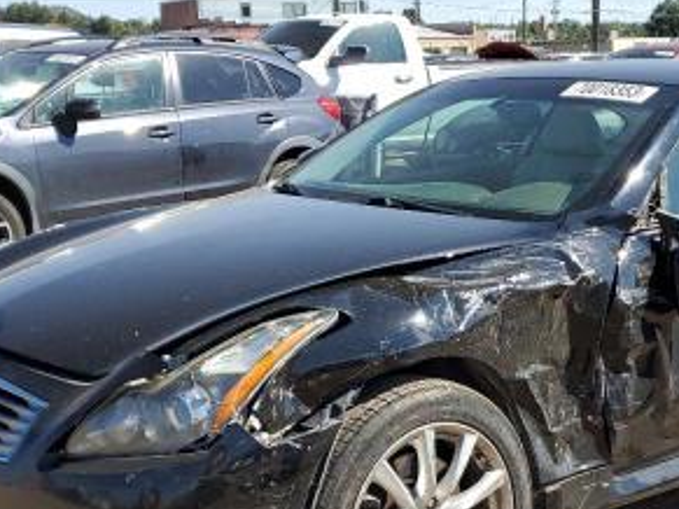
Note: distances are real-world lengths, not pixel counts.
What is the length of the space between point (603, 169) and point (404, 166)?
80 centimetres

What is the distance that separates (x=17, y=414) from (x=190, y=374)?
1.49 feet

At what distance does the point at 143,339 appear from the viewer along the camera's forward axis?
122 inches

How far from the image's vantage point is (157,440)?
293 cm

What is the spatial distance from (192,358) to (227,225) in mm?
983

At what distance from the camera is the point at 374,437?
3.05m

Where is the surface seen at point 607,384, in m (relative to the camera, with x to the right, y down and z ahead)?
(0.78, 0.38, 3.57)

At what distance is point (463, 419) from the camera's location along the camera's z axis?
127 inches

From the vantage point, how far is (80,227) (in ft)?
14.3

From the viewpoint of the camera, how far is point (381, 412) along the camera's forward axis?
3.08 m

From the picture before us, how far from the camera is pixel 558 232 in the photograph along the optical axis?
3641mm

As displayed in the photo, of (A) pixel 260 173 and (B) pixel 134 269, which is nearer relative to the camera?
(B) pixel 134 269

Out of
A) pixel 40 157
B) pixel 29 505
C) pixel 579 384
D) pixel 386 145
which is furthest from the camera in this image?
pixel 40 157

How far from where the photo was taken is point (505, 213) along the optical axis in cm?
382

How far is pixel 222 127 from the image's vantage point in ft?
32.1

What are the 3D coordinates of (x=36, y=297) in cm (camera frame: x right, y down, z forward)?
(-84, 12, 355)

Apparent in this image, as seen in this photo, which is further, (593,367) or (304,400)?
(593,367)

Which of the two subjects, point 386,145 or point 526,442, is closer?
point 526,442

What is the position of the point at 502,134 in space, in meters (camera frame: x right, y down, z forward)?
(0.56, -0.41, 4.31)

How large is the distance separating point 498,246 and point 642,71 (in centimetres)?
127

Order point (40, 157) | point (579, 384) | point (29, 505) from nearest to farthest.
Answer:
1. point (29, 505)
2. point (579, 384)
3. point (40, 157)

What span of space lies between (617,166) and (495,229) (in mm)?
505

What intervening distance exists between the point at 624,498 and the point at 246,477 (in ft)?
4.30
